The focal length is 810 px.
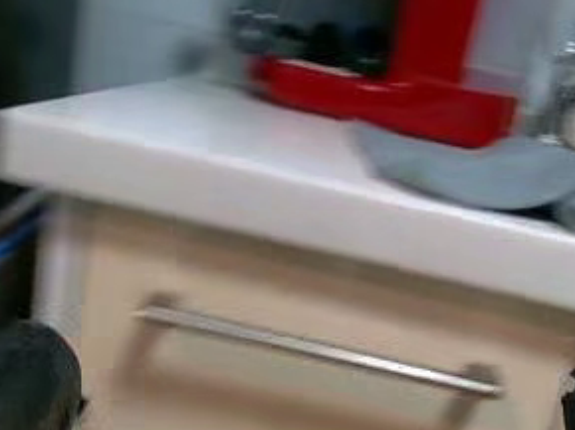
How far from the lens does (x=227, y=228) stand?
41.4 cm

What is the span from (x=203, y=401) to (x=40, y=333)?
36.8 cm

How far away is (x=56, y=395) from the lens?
92mm

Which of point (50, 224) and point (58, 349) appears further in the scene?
point (50, 224)

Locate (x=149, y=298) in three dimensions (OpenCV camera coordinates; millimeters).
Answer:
(-75, 46, 436)

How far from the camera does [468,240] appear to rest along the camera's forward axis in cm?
40.3

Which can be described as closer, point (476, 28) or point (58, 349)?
point (58, 349)

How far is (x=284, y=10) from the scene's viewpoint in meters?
0.800

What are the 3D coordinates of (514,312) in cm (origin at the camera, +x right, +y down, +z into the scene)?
(11.9, 5.1, 41.8)

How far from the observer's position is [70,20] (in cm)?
85.7

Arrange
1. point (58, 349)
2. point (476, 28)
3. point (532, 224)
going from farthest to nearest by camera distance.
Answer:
point (476, 28) > point (532, 224) > point (58, 349)

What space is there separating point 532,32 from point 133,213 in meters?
0.466

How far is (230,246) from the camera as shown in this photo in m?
0.423

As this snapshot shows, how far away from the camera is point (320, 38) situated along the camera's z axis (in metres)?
0.879

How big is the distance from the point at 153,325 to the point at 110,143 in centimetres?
10.3

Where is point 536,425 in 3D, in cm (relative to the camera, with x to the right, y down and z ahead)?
(13.7, 11.6, 43.3)

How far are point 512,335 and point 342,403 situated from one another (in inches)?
3.91

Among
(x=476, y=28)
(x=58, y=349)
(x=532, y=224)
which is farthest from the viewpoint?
(x=476, y=28)

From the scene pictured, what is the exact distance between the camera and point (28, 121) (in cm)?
40.9

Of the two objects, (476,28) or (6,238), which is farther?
(476,28)

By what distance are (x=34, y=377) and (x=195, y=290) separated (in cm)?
34.8

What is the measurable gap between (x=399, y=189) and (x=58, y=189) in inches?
7.04

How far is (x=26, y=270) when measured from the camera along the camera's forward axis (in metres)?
0.486
